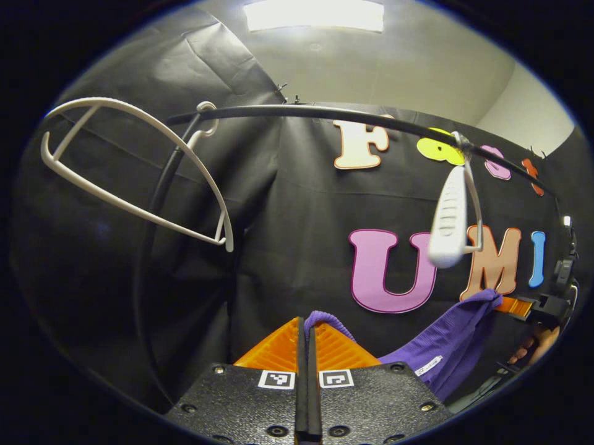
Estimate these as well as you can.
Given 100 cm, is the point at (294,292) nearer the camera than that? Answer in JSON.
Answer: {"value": true}
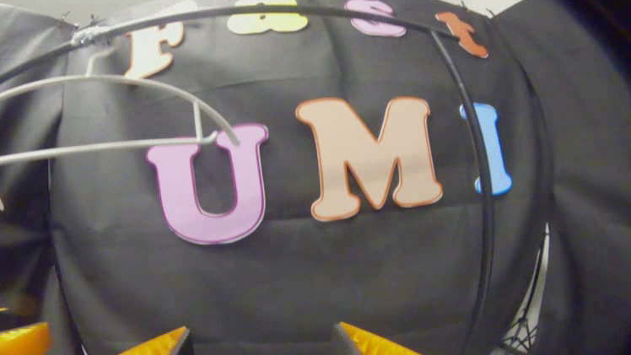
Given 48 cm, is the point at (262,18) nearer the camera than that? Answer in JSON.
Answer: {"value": false}
